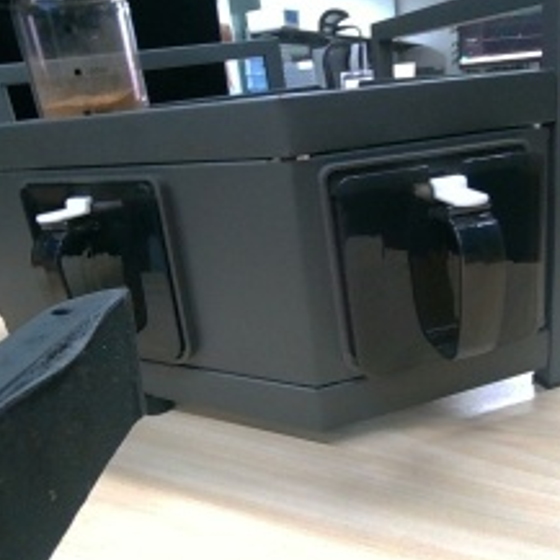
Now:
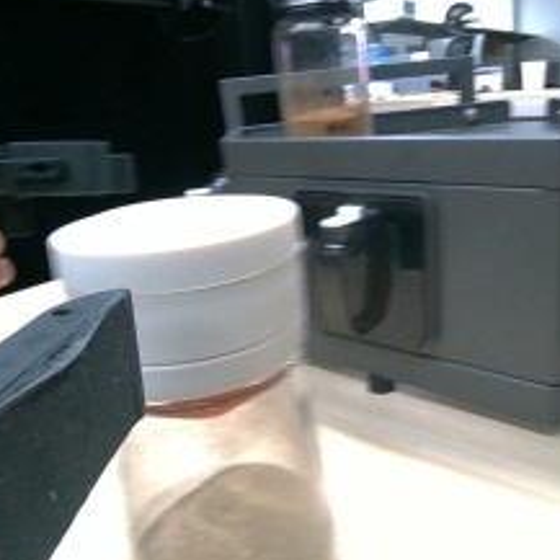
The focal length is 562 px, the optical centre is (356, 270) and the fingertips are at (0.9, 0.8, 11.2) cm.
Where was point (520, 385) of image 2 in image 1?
[287, 391]
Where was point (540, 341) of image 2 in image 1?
[298, 334]
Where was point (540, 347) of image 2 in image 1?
[300, 344]
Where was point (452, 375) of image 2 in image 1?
[218, 386]
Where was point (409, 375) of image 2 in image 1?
[176, 391]
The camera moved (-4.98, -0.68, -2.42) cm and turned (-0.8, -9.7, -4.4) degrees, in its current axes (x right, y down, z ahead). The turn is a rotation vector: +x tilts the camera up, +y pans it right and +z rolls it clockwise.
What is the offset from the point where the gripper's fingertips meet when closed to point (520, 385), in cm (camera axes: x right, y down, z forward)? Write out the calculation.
Match in image 1: (287, 391)
Lens distortion: small
Corrected for the turn = (287, 391) rotated by (0.8, 9.7, 4.4) degrees = (374, 380)
Shift in x = 374 − 520 = -146 px
Pixels from centre = 374 − 356 = 18 px
Depth = (focal length × move right − pixels from centre × move ahead) / shift = (562 × (-4.98) − 18 × (-2.42)) / (-146) = (-2798.76 − (-43.56)) / (-146) = -2755.2 / (-146) = 18.9 cm
Right of the camera = (x − centre x) × depth / focal length = (520 − 356) × 18.9 / 562 = 5.5 cm
Down from the camera = (y − centre y) × depth / focal length = (385 − 270) × 18.9 / 562 = 3.9 cm
Offset = (right, down, depth) − fingertips = (5.5, 3.9, 18.9) − (0.9, 0.8, 11.2) = (4.6, 3.1, 7.7) cm
Would the fingertips close on that exact spot? no
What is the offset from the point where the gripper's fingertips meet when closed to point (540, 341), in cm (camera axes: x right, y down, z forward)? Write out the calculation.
Match in image 1: (298, 334)
Lens distortion: small
Corrected for the turn = (298, 334) rotated by (0.8, 9.7, 4.4) degrees = (389, 325)
Shift in x = 389 − 540 = -151 px
Pixels from centre = 389 − 356 = 33 px
Depth = (focal length × move right − pixels from centre × move ahead) / shift = (562 × (-4.98) − 33 × (-2.42)) / (-151) = (-2798.76 − (-79.86)) / (-151) = -2718.9 / (-151) = 18.0 cm
Right of the camera = (x − centre x) × depth / focal length = (540 − 356) × 18.0 / 562 = 5.9 cm
Down from the camera = (y − centre y) × depth / focal length = (341 − 270) × 18.0 / 562 = 2.3 cm
Offset = (right, down, depth) − fingertips = (5.9, 2.3, 18.0) − (0.9, 0.8, 11.2) = (5.0, 1.5, 6.8) cm
Would the fingertips close on that exact spot? no
